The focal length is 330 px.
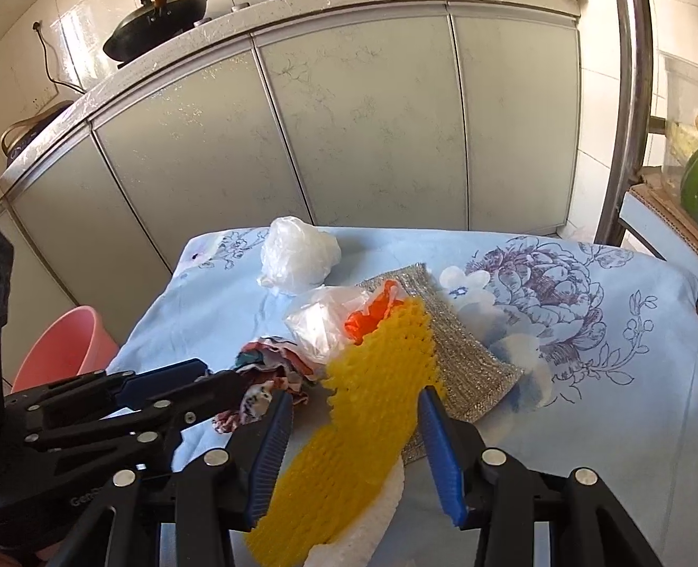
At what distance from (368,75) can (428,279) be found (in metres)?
0.528

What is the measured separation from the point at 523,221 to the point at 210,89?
882mm

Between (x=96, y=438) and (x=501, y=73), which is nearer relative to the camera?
(x=96, y=438)

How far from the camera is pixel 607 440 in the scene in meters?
0.126

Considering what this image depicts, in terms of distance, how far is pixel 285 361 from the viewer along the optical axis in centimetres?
16.6

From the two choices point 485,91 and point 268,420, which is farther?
point 485,91

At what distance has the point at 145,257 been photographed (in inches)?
28.44

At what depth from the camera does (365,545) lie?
0.095 meters

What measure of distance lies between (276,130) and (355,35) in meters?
0.257

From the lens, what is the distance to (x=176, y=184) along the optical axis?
2.072ft

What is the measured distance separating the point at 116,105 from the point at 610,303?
83.6 cm

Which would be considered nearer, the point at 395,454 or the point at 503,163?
the point at 395,454

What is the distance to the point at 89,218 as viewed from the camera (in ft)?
2.007

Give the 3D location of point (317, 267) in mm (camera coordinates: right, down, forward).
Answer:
(-24, -13, 247)

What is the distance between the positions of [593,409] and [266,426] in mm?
181

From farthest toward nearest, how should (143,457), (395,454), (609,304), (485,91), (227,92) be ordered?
(485,91), (227,92), (609,304), (395,454), (143,457)

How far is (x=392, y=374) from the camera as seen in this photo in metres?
0.127

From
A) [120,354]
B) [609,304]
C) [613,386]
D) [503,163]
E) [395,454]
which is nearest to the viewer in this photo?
[395,454]

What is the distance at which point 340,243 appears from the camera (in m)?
0.288

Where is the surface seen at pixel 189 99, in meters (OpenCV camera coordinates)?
(-0.317, -0.376, 0.521)

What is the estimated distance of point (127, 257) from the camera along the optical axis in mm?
710

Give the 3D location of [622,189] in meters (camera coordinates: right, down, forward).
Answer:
(0.301, -0.114, 0.257)

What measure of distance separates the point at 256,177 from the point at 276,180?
0.148 ft
